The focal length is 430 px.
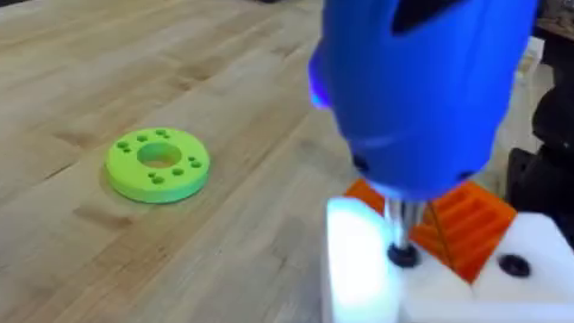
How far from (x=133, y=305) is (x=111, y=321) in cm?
1.7

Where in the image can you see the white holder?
(451,294)

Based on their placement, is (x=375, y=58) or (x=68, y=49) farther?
(x=68, y=49)

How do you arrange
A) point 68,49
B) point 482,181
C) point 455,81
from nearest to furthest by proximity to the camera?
1. point 455,81
2. point 482,181
3. point 68,49

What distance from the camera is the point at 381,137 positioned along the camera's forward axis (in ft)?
0.329

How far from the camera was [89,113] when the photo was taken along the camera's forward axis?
0.461 meters

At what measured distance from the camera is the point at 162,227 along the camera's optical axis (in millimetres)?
359

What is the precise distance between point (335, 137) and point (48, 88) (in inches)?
12.65

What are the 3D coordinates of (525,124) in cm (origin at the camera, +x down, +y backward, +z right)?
(-5.3, -61.1, 34.5)

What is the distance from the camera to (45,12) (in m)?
0.629

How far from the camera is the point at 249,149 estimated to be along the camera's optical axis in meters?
0.459

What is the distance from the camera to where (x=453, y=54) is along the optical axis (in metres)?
0.086

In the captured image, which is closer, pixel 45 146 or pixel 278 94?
pixel 45 146

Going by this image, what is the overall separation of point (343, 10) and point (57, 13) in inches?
26.09

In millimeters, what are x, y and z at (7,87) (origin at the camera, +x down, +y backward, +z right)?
(-79, -473, -297)

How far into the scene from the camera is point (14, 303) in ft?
0.957

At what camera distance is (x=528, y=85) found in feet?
2.387

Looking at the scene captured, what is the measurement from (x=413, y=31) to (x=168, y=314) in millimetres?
275
